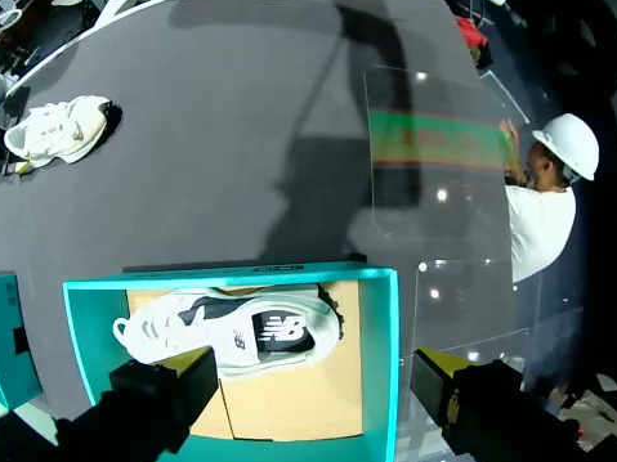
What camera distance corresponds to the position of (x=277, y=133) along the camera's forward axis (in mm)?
379

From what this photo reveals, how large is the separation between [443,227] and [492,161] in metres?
0.167

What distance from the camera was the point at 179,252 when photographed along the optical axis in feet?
1.193

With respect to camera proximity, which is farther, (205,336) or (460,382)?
(205,336)

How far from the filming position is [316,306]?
27.0 centimetres

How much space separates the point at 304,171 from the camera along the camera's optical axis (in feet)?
1.235

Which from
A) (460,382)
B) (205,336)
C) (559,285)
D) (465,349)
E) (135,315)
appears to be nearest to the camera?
(460,382)

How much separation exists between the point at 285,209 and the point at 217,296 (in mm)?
147

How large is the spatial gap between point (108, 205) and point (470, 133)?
2.040ft

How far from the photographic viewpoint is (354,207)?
0.375 metres

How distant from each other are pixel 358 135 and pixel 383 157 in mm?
48

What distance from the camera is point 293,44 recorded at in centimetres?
39.1

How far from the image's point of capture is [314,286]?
0.996ft

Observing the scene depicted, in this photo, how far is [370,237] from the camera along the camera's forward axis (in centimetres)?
37.3

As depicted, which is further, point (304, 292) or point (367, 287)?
point (367, 287)

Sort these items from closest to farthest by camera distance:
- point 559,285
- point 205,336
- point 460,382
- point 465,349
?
point 460,382, point 205,336, point 465,349, point 559,285

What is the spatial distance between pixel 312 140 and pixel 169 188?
8.76 inches

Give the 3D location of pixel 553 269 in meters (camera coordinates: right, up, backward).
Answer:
(1.567, -0.209, -1.214)

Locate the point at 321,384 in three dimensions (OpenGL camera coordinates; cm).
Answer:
(1.6, -22.2, -35.2)

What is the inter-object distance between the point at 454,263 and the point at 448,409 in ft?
1.171

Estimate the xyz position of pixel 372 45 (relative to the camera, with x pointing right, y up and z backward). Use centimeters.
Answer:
(10.6, 33.4, -39.5)

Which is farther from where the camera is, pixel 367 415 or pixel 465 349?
pixel 465 349

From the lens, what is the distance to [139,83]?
1.248ft
